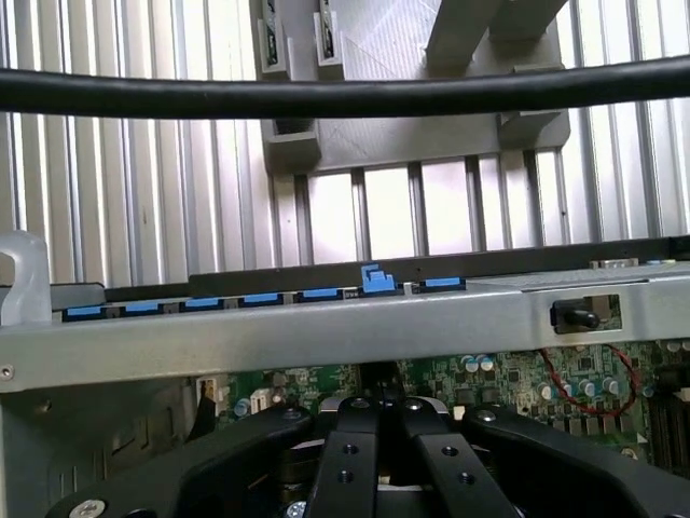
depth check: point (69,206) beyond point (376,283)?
yes
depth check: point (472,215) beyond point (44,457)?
yes
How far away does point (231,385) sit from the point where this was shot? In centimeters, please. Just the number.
27.2
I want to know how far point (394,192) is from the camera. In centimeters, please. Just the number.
29.4
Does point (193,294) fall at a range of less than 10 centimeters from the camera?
no
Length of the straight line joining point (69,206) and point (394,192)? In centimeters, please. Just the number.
22.8
